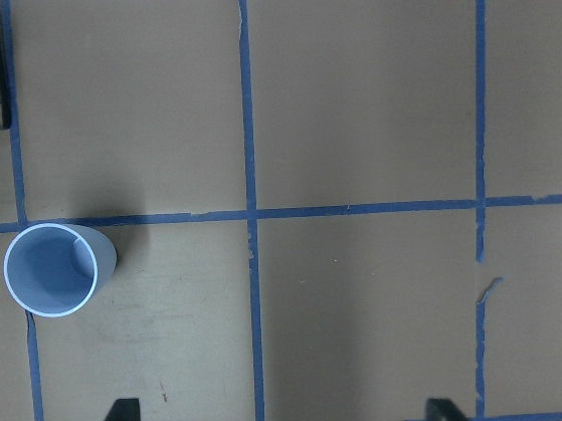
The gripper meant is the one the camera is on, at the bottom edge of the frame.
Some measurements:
<question>How far left/right must the TCP travel to sit in line with the cup seen at column 57, row 265? (Unit: centimeters) Answer in JSON. Positive means left.</question>
<answer>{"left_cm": 20.3}</answer>
<question>Forward gap along the gripper's axis between gripper tips and the cup seen at column 57, row 265? (Unit: centimeters) Answer in JSON.</question>
<answer>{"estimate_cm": 31.4}</answer>
